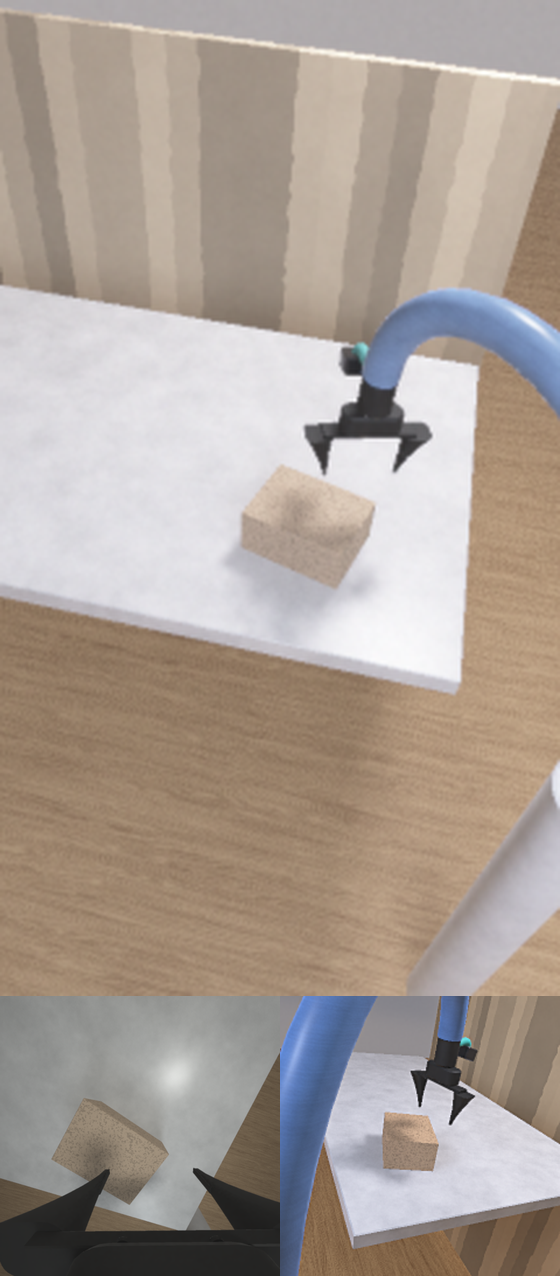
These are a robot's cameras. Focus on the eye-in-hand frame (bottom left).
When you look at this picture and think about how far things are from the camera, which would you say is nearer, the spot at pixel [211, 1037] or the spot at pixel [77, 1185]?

The spot at pixel [211, 1037]

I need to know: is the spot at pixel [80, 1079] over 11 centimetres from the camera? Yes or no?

Yes

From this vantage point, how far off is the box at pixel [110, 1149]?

Roughly 16.3 centimetres

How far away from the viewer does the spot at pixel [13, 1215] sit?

Roughly 130.1 centimetres

